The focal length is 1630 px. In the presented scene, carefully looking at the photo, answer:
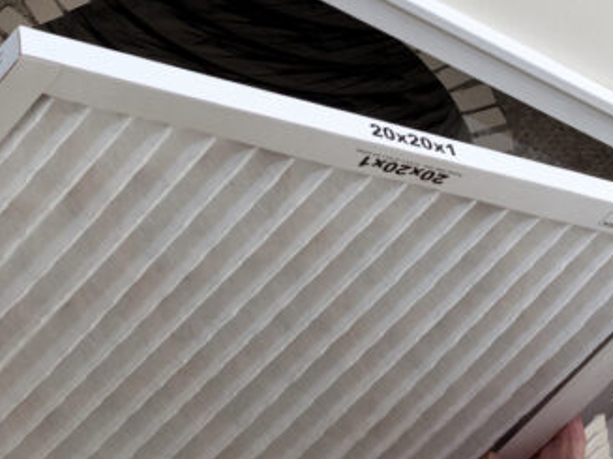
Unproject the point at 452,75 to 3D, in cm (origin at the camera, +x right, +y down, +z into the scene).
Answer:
(9, -10, 104)

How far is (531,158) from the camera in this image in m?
1.09

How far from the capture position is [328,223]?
0.95 meters

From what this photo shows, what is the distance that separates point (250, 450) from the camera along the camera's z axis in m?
1.09

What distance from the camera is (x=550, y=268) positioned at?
3.36 feet

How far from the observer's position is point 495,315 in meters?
1.04

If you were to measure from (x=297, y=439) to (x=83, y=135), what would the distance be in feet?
1.06

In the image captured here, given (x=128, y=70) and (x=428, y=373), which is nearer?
(x=128, y=70)

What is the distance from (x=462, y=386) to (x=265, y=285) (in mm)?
187

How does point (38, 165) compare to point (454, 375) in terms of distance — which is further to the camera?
point (454, 375)

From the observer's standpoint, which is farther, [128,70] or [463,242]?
[463,242]

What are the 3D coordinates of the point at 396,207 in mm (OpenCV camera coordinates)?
(51, -13, 948)

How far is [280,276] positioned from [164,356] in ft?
0.31

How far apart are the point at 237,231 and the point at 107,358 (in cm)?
13

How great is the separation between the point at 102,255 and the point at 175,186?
66mm

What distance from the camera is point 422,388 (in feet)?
3.53

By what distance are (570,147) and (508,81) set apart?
72 millimetres

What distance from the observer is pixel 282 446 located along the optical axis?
3.59 feet

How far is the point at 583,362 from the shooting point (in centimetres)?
111

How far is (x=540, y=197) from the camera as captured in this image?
0.96 metres

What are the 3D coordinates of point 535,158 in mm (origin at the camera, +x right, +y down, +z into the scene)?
(149, -46, 1090)
